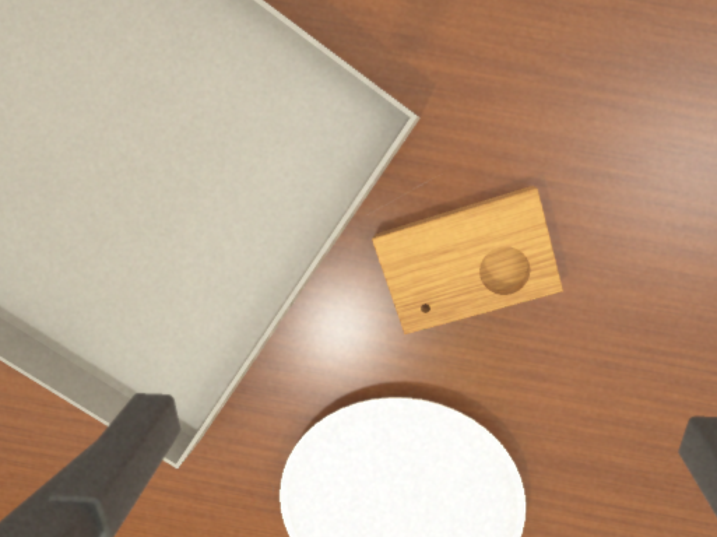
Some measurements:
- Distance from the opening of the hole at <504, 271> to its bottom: 0.8 centimetres
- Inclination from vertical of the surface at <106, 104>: 90 degrees
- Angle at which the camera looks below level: 72 degrees
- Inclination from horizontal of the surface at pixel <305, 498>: 24 degrees
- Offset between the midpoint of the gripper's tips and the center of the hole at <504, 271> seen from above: 3.1 centimetres
